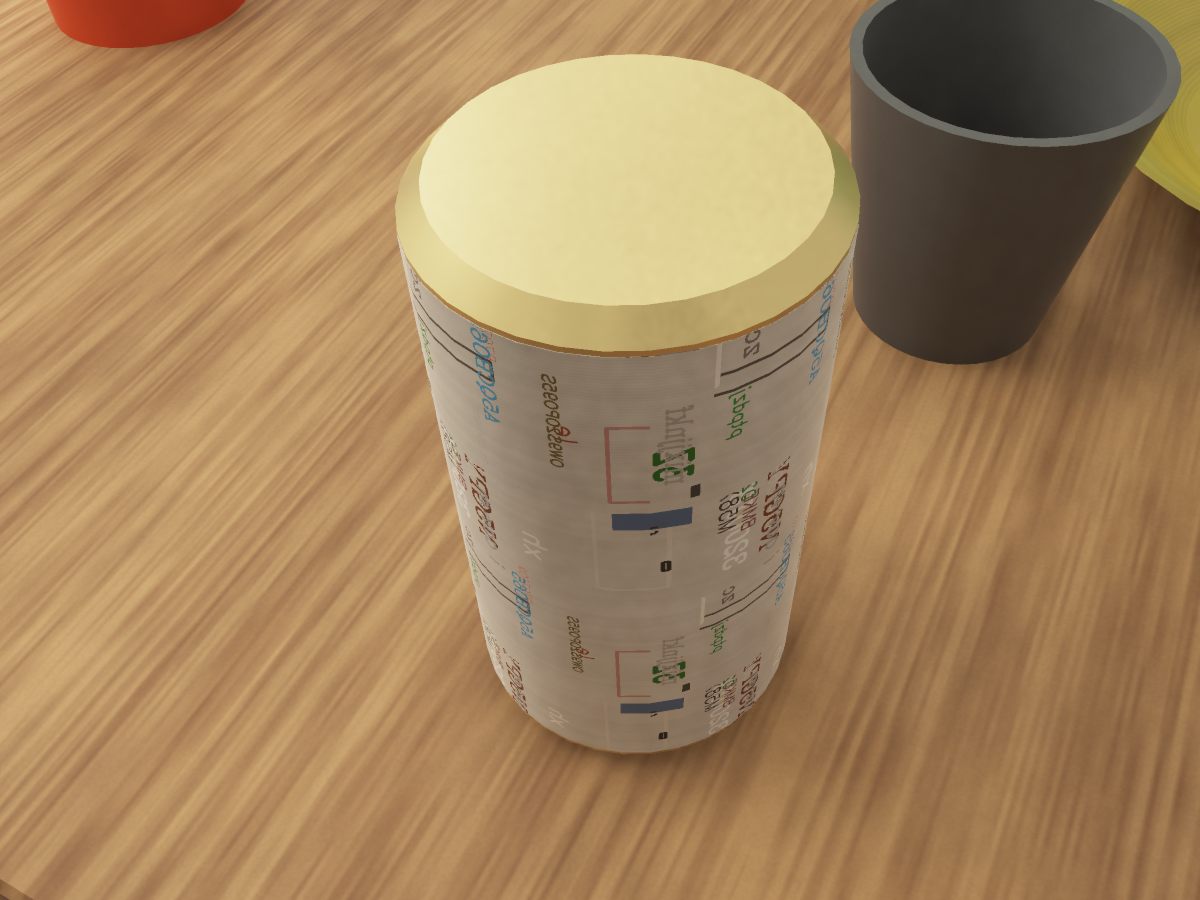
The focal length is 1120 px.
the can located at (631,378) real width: 6 cm
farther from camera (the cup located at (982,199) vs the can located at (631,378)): The cup
